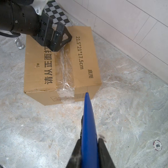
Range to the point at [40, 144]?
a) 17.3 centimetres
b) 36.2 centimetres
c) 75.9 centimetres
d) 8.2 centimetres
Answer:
b) 36.2 centimetres
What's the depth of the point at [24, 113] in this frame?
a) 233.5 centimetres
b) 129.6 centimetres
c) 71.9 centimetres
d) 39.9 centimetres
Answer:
d) 39.9 centimetres
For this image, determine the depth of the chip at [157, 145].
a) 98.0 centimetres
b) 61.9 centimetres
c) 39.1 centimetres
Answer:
c) 39.1 centimetres
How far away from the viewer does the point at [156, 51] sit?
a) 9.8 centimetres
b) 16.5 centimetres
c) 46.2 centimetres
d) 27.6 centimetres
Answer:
c) 46.2 centimetres
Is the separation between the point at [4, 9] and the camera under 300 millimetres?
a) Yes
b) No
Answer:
a) Yes
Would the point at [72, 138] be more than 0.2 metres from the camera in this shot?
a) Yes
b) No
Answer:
a) Yes
